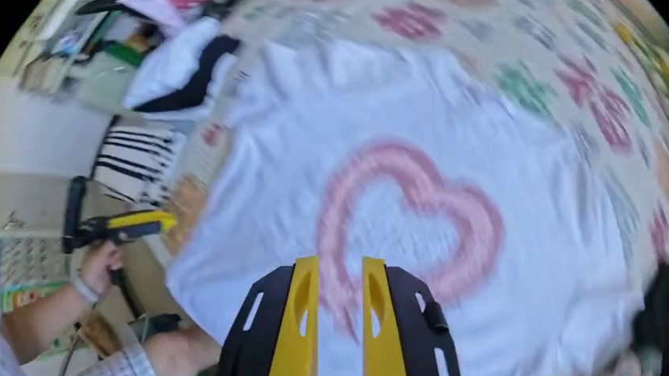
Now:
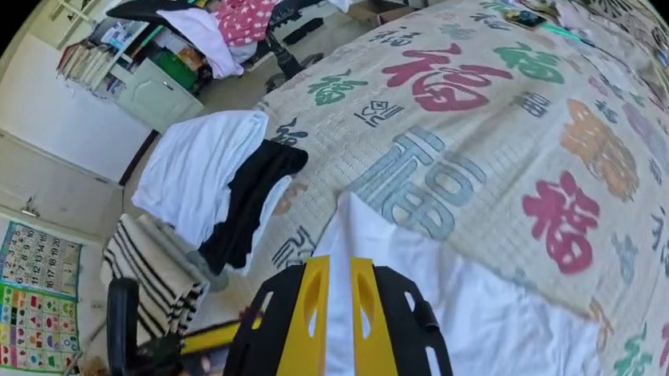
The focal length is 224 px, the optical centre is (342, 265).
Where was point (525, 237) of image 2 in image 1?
[388, 33]
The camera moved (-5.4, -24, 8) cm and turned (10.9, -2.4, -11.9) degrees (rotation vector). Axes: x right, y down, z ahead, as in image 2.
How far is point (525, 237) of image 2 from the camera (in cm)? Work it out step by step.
In image 1: (388, 33)
Lens distortion: too large to triangulate
Depth by eye ≈ 19.0 cm
